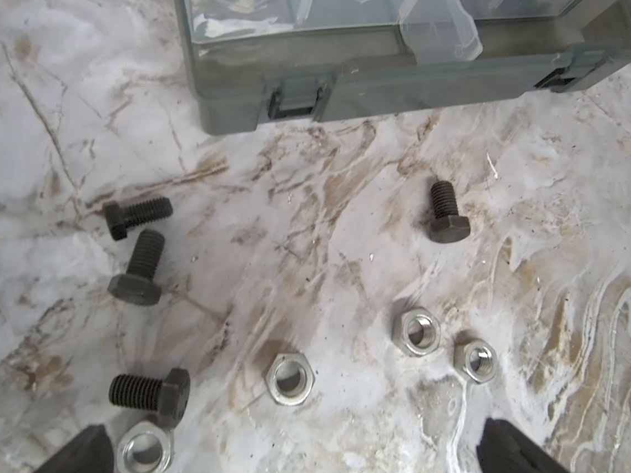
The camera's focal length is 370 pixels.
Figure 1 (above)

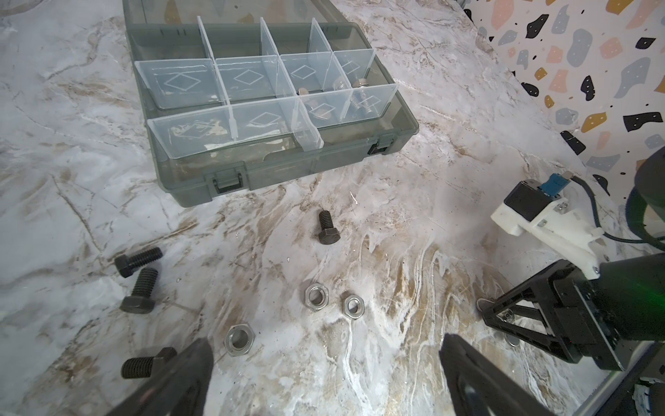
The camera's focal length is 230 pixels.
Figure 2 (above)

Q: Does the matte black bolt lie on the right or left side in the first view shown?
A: right
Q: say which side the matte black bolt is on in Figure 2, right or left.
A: left
